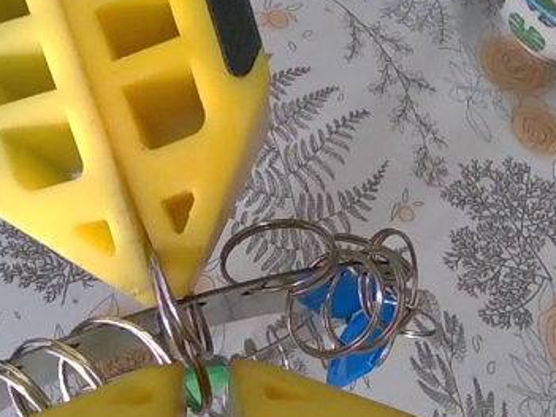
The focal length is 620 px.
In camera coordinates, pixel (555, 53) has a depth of 313 mm.
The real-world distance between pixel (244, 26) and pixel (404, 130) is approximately 236 mm.
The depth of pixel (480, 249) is 292 mm.
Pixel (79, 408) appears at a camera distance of 75 mm.
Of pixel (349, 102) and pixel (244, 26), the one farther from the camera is pixel (349, 102).
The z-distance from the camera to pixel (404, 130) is 313 mm.
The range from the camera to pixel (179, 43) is 86 mm.
